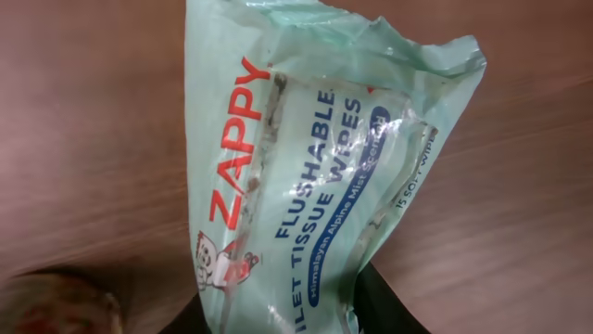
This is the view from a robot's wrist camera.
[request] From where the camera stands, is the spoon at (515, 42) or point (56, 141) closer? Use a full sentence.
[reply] I can't tell, because I don't see any spoon.
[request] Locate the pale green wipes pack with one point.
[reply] (315, 167)
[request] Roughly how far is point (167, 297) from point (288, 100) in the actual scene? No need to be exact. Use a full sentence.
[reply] A straight line from point (167, 297) to point (288, 100) would be 6 inches long.
